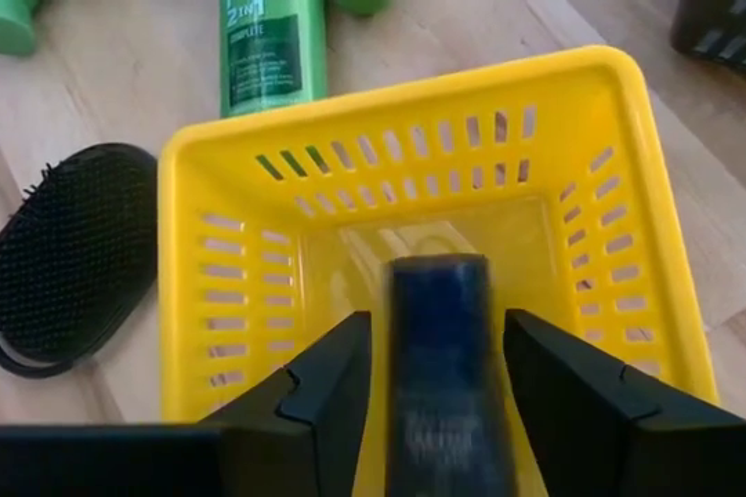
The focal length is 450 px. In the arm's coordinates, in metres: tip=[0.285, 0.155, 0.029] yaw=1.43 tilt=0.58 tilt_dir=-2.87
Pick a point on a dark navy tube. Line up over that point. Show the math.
Dark navy tube: at (438, 373)
Going straight down, the gripper lands at: (446, 324)
Error right in the picture: about -0.001 m
Error up in the picture: about -0.011 m
Picture right, in the arm's axes = (cos(yaw), sin(yaw)) = (cos(1.43), sin(1.43)) = (0.140, 0.990)
Picture up, in the arm's axes = (-sin(yaw), cos(yaw)) = (-0.990, 0.140)
Move = error right * picture right + error up * picture up = -0.001 * (0.140, 0.990) + (-0.011) * (-0.990, 0.140) = (0.011, -0.003) m
Goal = tip + move = (0.285, 0.155) + (0.011, -0.003) = (0.296, 0.152) m
Length of the move = sqrt(0.011^2 + (-0.003)^2) = 0.011 m
Lined up before the move (within 0.02 m)? 0.011 < 0.02, so yes
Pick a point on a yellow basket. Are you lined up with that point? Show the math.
Yellow basket: at (427, 207)
Going straight down, the gripper lands at: (446, 324)
Error right in the picture: about -0.011 m
Error up in the picture: about 0.038 m
Picture right, in the arm's axes = (cos(yaw), sin(yaw)) = (cos(1.43), sin(1.43)) = (0.140, 0.990)
Picture up, in the arm's axes = (-sin(yaw), cos(yaw)) = (-0.990, 0.140)
Move = error right * picture right + error up * picture up = -0.011 * (0.140, 0.990) + 0.038 * (-0.990, 0.140) = (-0.039, -0.006) m
Goal = tip + move = (0.285, 0.155) + (-0.039, -0.006) = (0.246, 0.149) m
Length of the move = sqrt((-0.039)^2 + (-0.006)^2) = 0.039 m
Lined up (within 0.02 m)? 0.039 >= 0.02, so no
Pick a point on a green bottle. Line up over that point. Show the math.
Green bottle: at (270, 55)
Going straight down, the gripper lands at: (446, 324)
Error right in the picture: about -0.061 m
Error up in the picture: about 0.088 m
Picture right, in the arm's axes = (cos(yaw), sin(yaw)) = (cos(1.43), sin(1.43)) = (0.140, 0.990)
Picture up, in the arm's axes = (-sin(yaw), cos(yaw)) = (-0.990, 0.140)
Move = error right * picture right + error up * picture up = -0.061 * (0.140, 0.990) + 0.088 * (-0.990, 0.140) = (-0.096, -0.048) m
Goal = tip + move = (0.285, 0.155) + (-0.096, -0.048) = (0.189, 0.107) m
Length of the move = sqrt((-0.096)^2 + (-0.048)^2) = 0.107 m
Lined up before the move (within 0.02 m)? 0.107 >= 0.02, so no
